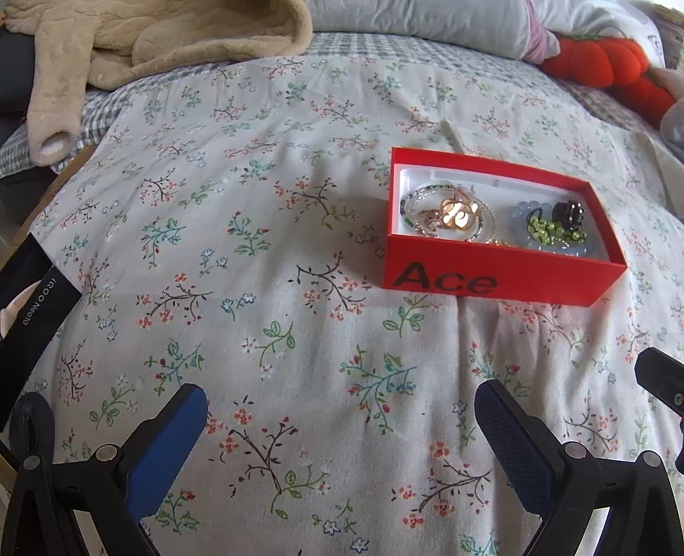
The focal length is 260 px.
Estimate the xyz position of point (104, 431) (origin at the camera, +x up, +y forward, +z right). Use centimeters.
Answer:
(-9.7, 15.1, -16.1)

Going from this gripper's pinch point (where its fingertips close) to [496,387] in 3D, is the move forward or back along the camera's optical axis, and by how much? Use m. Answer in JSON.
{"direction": "back", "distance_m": 0.037}

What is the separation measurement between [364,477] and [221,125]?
436 millimetres

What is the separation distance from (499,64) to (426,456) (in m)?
0.703

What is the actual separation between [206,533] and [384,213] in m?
0.266

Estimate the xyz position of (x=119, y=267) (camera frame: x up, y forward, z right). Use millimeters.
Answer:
(19, 228, -198)

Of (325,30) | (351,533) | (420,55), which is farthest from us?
(325,30)

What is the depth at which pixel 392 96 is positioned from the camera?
371 millimetres

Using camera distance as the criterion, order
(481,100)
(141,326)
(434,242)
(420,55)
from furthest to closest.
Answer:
1. (420,55)
2. (481,100)
3. (141,326)
4. (434,242)

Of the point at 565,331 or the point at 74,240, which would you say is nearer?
the point at 565,331

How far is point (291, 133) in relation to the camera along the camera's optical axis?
1.110 feet

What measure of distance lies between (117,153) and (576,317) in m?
0.613

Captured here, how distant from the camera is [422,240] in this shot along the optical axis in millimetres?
174

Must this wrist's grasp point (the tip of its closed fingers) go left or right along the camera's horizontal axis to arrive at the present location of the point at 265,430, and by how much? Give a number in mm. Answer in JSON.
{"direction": "left", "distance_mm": 45}

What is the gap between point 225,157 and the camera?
12.06 inches

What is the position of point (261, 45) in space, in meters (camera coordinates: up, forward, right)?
(0.381, 0.374, -0.128)

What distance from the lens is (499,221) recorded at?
0.205 m

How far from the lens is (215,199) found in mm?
266

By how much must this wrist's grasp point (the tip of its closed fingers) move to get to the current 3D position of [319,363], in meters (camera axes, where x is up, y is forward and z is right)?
(-0.012, 0.059, -0.014)

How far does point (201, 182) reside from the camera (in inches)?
11.04

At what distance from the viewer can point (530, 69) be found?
505 mm

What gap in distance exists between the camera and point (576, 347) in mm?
182

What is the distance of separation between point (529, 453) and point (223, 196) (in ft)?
0.951

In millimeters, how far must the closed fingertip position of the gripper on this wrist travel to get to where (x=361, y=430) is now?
59

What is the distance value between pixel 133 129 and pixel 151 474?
588 mm

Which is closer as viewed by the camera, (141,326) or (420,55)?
(141,326)

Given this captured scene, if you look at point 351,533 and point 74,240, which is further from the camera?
point 74,240
